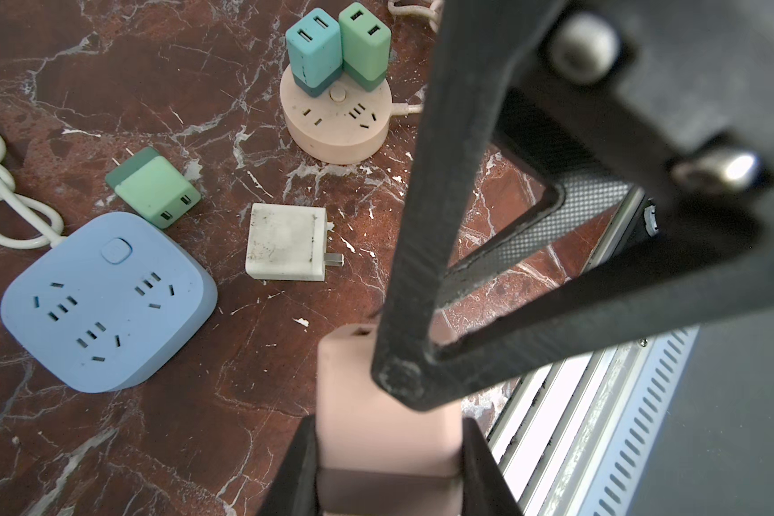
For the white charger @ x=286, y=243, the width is 2.3 inches.
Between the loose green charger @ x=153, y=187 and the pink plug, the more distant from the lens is the loose green charger.
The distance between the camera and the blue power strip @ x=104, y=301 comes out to 7.9 inches.
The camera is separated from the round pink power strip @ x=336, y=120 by 10.6 inches.
